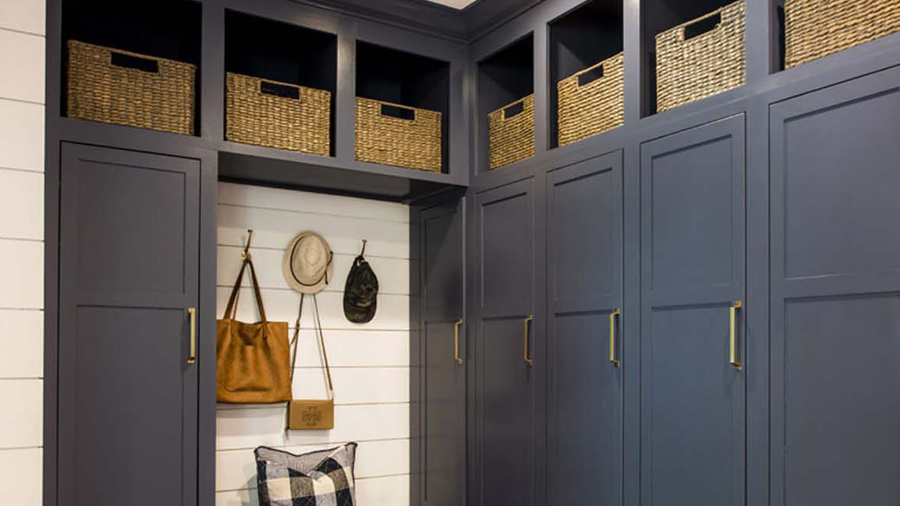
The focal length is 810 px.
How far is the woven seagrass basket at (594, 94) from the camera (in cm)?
294.5
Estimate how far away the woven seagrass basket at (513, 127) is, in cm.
333.2
